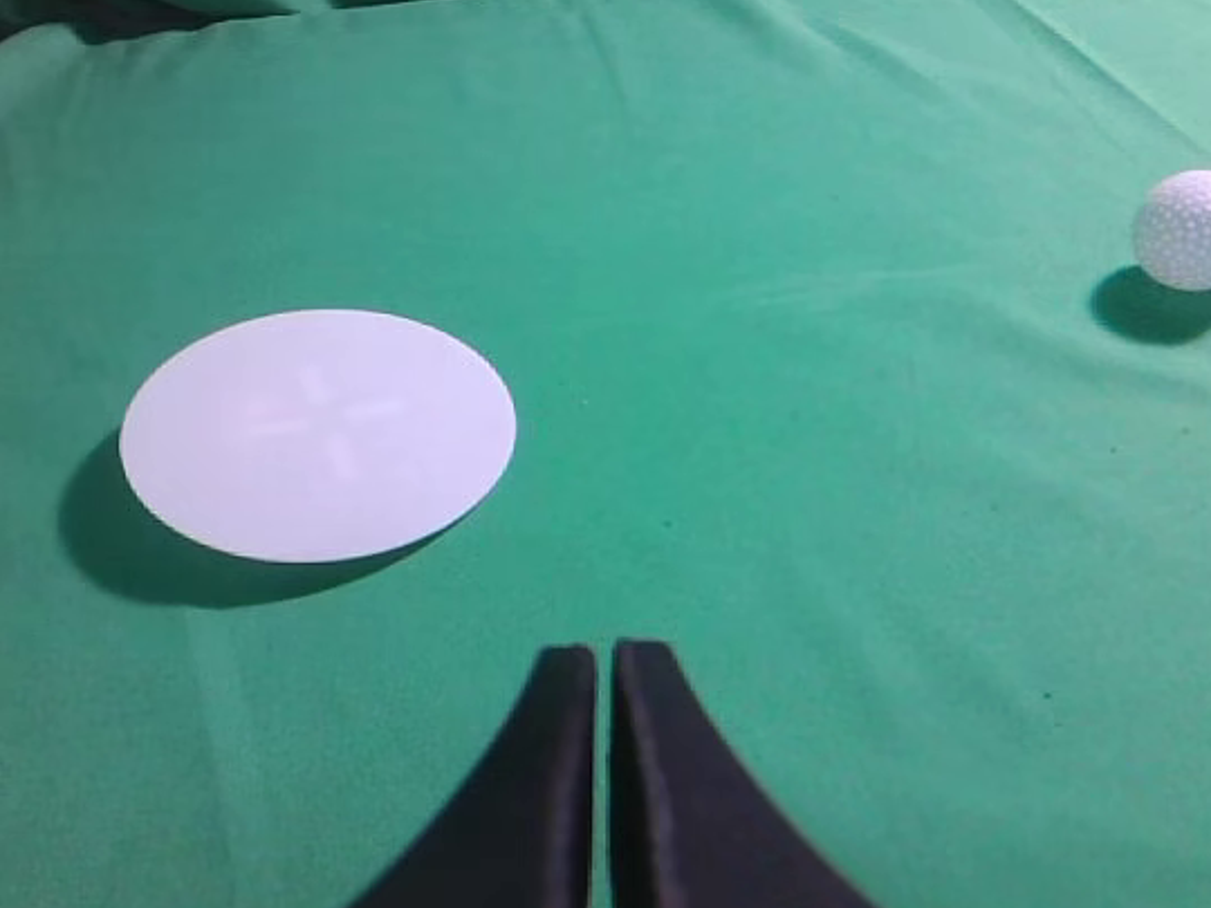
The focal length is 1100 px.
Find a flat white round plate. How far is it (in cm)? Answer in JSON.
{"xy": [319, 433], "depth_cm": 33.6}
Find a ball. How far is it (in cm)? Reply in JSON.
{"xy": [1196, 227], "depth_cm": 35.5}
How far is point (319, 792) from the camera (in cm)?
25.1
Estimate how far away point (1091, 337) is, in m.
0.364
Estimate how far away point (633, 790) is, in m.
0.089
